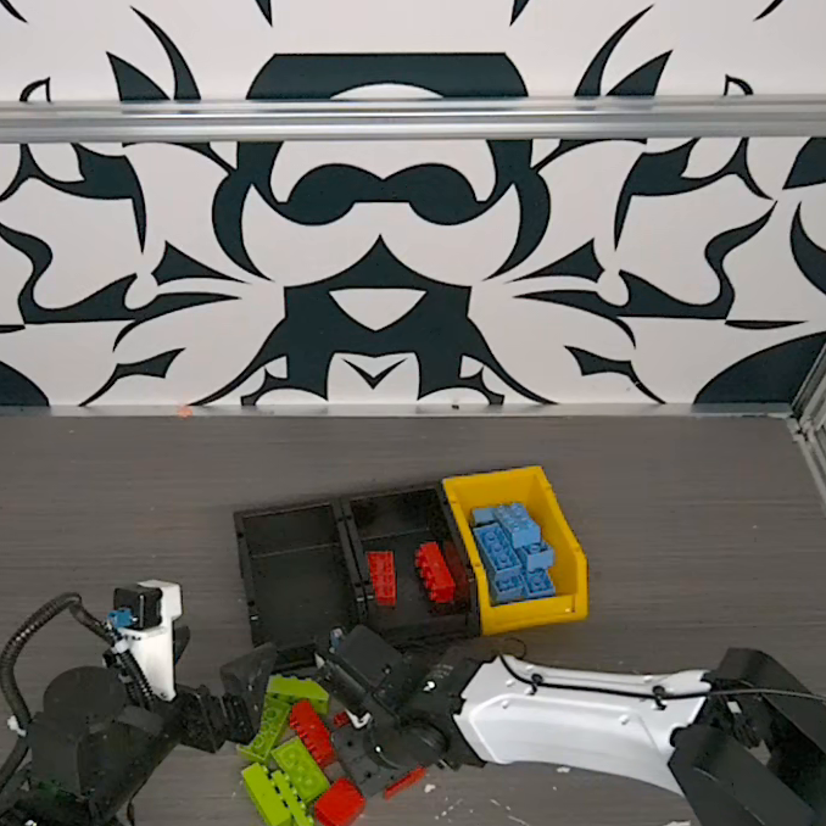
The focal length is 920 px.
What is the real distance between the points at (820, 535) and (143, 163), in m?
0.917
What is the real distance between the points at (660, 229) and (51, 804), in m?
0.900
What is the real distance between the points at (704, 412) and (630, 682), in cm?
80.9
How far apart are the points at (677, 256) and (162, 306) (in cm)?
63.3
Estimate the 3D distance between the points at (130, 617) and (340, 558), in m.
0.334
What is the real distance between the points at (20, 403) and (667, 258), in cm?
86.3
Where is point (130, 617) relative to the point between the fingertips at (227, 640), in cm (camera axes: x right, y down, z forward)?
-6.0, -3.5, -12.1
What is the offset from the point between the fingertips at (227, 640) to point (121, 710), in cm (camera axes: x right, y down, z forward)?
-5.1, 2.2, -19.3
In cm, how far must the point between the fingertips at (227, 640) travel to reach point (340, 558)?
20.9
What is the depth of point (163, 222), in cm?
106.9
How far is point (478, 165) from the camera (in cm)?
102.5
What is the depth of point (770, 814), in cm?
48.9
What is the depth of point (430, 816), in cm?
89.7
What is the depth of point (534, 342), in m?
1.220
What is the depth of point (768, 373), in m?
1.248
